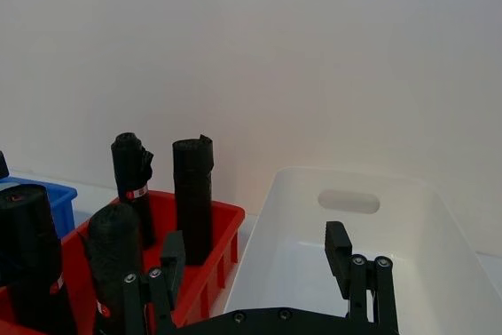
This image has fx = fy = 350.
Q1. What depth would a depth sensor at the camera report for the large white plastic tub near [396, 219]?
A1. roughly 45.1 cm

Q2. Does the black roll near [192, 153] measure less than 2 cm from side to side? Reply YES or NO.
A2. NO

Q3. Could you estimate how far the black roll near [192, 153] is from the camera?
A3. roughly 40.1 cm

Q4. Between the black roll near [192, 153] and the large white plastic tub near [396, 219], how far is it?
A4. roughly 27.8 cm

